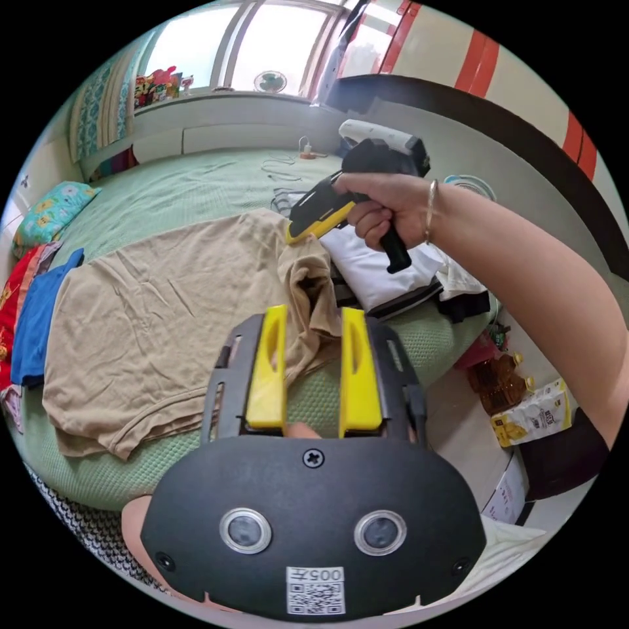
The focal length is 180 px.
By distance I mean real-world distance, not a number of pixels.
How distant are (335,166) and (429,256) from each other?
1.403m

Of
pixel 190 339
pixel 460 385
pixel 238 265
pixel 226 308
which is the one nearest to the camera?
pixel 190 339

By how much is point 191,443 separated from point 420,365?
472mm

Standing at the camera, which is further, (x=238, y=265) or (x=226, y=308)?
(x=238, y=265)

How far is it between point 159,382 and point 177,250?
331 mm

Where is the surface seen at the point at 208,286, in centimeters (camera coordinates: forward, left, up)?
(34.6, 23.1, 6.9)

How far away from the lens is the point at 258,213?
1.511 ft

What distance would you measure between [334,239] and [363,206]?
0.230 meters

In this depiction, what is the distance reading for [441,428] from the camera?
0.982m

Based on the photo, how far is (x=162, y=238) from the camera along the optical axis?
379mm

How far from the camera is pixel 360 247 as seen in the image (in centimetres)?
42.7

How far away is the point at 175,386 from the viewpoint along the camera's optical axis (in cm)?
23.4

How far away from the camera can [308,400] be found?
285 mm

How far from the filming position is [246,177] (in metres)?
0.734

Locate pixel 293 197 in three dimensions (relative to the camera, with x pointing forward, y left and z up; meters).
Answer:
(0.477, 0.073, 0.363)

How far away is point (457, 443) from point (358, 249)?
152.7 cm

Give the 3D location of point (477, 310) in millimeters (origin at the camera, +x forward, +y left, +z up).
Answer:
(503, -565, 32)

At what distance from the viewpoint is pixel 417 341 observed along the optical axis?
1.280 feet

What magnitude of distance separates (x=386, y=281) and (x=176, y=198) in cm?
83.3

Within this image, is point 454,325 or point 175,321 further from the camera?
point 454,325

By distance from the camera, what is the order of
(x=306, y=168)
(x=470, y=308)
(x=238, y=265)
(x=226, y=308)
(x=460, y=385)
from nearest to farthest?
(x=226, y=308), (x=238, y=265), (x=470, y=308), (x=306, y=168), (x=460, y=385)

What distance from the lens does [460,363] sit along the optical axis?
3.949ft

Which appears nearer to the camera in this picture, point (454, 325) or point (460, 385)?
point (454, 325)
